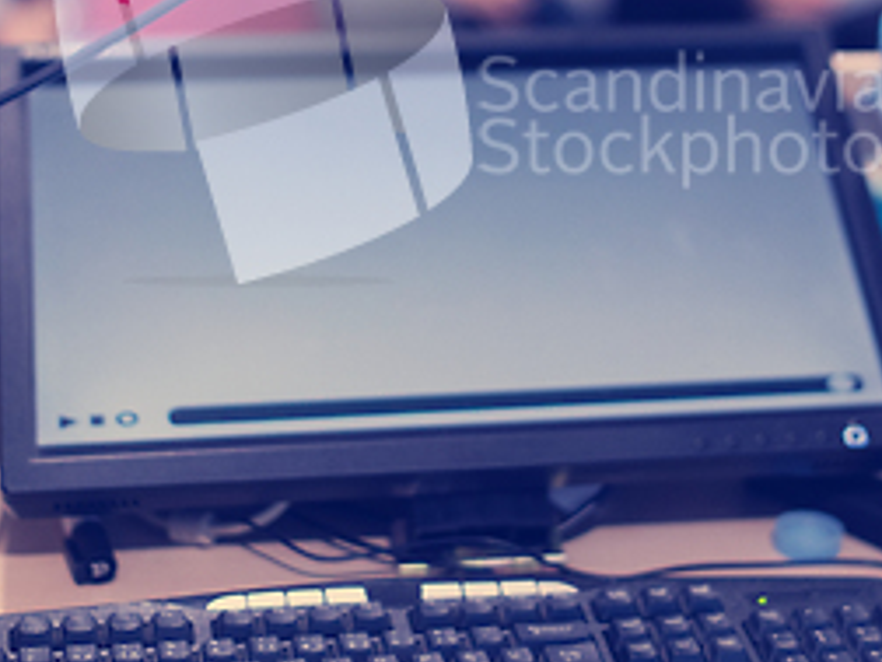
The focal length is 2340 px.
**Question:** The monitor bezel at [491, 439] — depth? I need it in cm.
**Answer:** The depth of the monitor bezel at [491, 439] is 106.4 centimetres.

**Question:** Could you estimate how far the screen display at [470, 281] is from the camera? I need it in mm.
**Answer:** Along the camera's viewing axis, the screen display at [470, 281] is 1096 millimetres out.

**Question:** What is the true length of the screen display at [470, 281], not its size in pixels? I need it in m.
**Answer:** The overall length of the screen display at [470, 281] works out to 0.395 metres.

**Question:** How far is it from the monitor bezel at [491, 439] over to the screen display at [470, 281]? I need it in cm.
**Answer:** The Euclidean distance from the monitor bezel at [491, 439] to the screen display at [470, 281] measures 7.7 centimetres.

